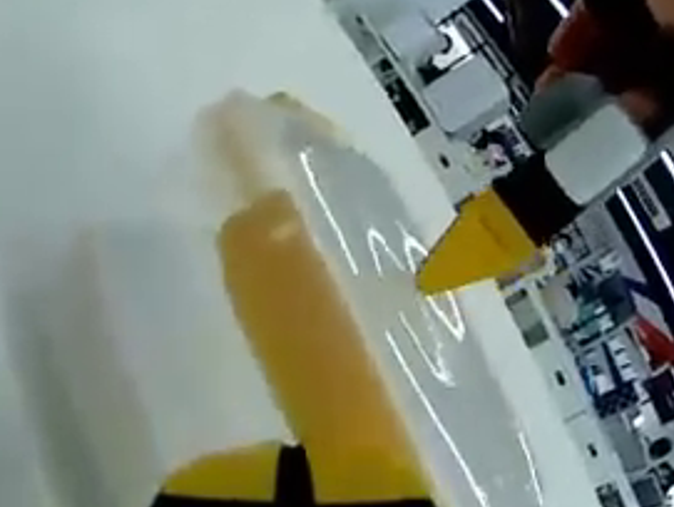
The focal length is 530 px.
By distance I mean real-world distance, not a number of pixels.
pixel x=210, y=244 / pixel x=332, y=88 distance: 52 centimetres.
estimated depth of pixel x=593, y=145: 15 centimetres.
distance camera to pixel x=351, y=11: 295 centimetres.
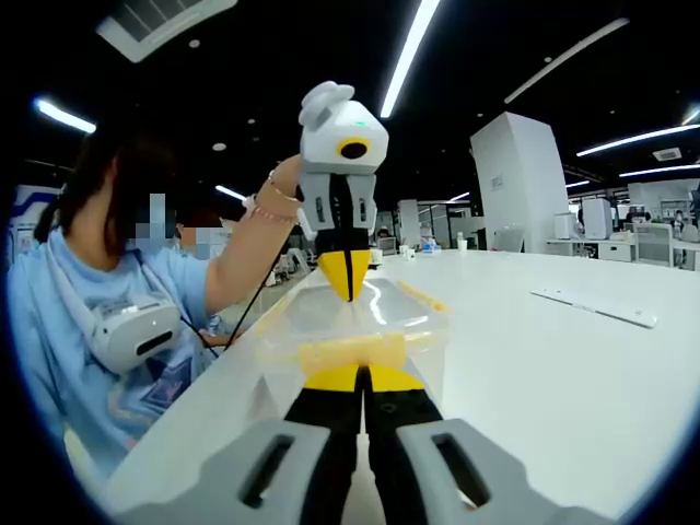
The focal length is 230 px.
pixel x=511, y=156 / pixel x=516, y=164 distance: 16 centimetres.
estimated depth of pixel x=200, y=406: 15 centimetres.
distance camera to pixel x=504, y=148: 252 centimetres.
